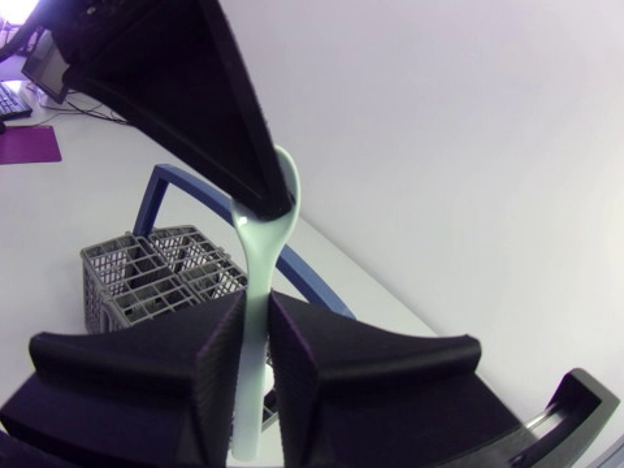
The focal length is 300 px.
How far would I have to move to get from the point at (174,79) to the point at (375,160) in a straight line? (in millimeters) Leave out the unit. 673
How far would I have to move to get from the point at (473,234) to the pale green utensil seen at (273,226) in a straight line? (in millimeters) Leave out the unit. 624
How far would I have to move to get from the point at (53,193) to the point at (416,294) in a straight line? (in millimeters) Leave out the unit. 816
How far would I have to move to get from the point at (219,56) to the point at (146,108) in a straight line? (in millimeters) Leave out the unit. 26
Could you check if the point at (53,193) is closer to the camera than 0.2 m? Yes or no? no
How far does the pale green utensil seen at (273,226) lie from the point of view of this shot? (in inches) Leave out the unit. 3.9
